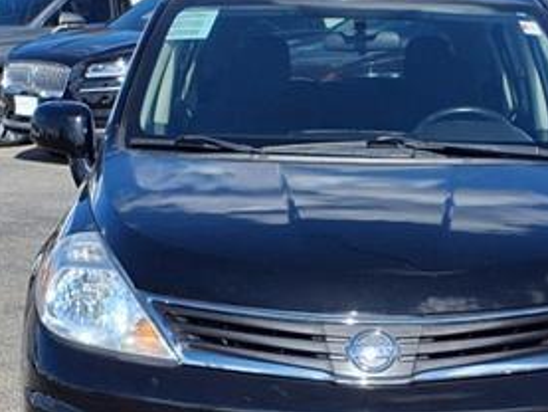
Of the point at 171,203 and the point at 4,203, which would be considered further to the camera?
the point at 4,203

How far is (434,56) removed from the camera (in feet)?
17.6

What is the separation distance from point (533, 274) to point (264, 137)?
1.34 m

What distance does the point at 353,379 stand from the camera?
3.70 metres

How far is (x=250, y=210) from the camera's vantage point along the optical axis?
4256mm

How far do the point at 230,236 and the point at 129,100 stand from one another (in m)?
1.27

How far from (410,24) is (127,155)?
3.99 feet

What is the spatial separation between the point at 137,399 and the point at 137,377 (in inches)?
2.3

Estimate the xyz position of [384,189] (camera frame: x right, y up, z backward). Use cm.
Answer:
(32, 5, -445)

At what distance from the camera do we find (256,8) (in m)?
5.50

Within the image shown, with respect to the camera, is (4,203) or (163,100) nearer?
(163,100)

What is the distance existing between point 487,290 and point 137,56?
6.36 ft

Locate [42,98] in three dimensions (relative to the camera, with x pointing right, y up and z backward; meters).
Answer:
(-2.00, 0.93, -13.55)

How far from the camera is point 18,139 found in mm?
15042

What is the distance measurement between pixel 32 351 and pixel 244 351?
62 centimetres

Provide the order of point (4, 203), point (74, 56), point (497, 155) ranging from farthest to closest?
point (74, 56) → point (4, 203) → point (497, 155)

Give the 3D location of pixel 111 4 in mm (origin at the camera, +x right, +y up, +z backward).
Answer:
(-1659, 2059, -16030)

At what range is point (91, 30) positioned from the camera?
1489 cm

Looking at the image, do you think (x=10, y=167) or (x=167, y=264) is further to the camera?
(x=10, y=167)

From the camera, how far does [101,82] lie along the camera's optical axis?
1341 cm

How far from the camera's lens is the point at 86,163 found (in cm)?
586

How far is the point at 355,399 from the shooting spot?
3.68 metres

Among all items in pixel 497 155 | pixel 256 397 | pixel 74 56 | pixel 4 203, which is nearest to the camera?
pixel 256 397
